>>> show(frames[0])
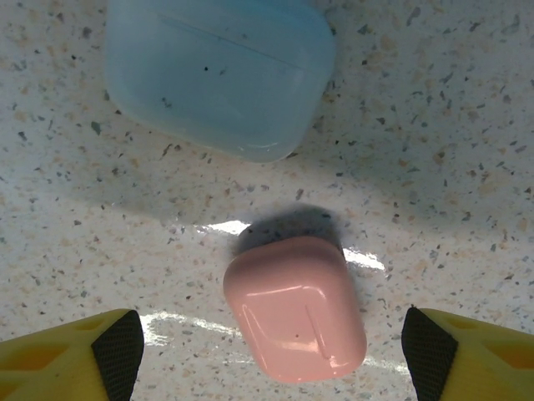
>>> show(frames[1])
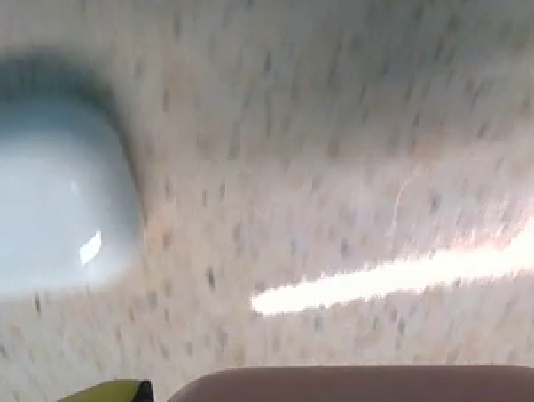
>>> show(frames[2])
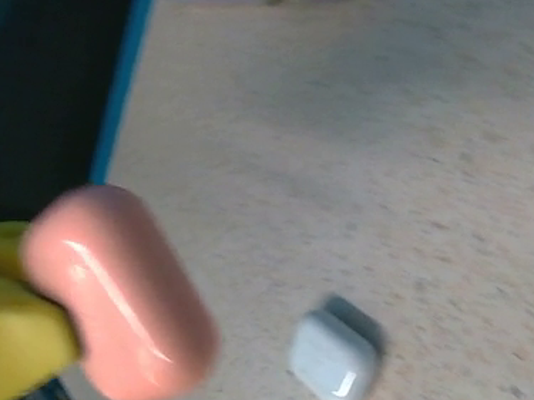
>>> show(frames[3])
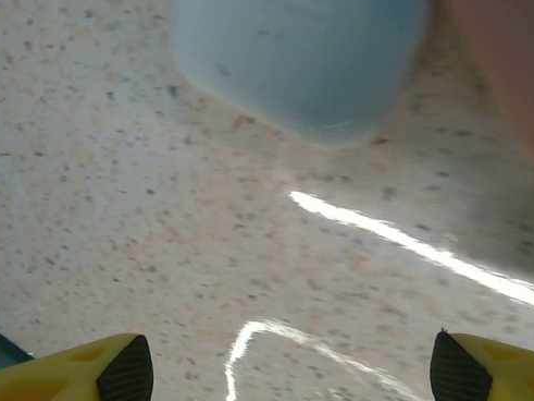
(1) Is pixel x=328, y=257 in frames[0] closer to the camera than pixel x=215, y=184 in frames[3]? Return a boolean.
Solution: true
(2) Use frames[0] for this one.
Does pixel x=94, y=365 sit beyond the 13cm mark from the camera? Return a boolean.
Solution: false
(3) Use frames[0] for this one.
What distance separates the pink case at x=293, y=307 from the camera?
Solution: approximately 11.2cm
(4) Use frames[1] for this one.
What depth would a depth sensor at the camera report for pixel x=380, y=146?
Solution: approximately 15.2cm
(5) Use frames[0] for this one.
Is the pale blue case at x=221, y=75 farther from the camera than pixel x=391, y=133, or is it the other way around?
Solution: pixel x=391, y=133
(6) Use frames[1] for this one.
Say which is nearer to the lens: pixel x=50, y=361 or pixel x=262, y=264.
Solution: pixel x=262, y=264
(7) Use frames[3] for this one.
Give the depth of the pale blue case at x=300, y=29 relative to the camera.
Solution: approximately 8.6cm
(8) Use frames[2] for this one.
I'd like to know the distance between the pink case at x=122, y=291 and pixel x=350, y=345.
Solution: approximately 19.2cm
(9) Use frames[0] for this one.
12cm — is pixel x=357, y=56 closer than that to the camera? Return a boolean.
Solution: true
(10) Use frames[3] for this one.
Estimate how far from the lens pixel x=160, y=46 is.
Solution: approximately 13.0cm
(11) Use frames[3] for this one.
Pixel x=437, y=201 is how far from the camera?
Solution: approximately 10.7cm
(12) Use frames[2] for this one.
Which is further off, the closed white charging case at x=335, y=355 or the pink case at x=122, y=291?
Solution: the closed white charging case
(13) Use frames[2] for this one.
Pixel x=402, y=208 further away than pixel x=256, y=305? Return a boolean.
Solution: false
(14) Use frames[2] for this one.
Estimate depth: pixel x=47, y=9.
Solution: approximately 65.8cm
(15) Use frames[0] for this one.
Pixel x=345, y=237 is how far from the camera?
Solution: approximately 12.0cm
